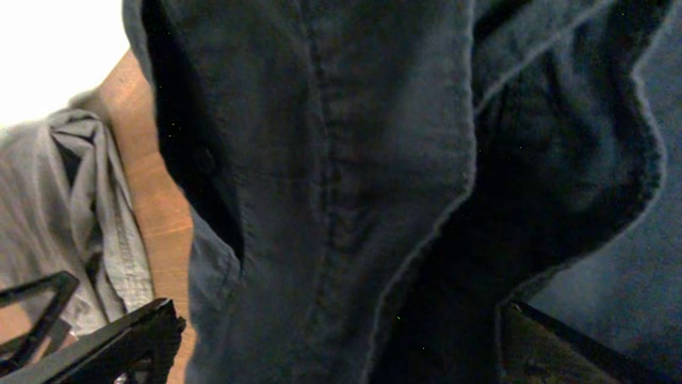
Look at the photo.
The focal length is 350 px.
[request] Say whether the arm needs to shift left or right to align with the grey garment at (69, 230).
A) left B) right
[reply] A
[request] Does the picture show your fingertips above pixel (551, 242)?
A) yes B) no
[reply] B
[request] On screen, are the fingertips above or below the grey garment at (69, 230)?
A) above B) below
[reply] B
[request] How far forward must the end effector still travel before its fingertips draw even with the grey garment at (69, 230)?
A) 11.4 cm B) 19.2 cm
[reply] B
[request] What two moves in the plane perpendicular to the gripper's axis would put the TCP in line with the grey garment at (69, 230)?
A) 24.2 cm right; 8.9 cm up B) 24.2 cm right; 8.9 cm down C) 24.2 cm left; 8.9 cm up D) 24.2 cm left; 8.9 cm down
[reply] D
